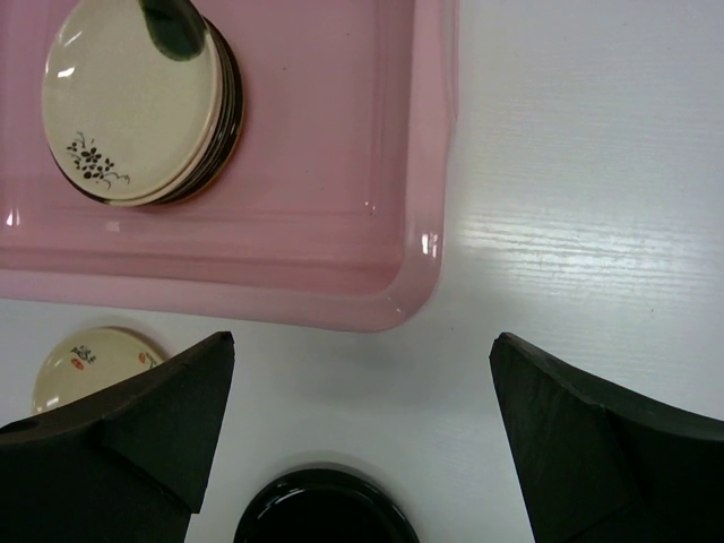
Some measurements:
### The dark-rimmed plates at pixel (230,108), left of the hand or right of it?
Left.

### Robot self-check: advance 120mm in gripper direction; still short of the dark-rimmed plates at pixel (230,108)?
Yes.

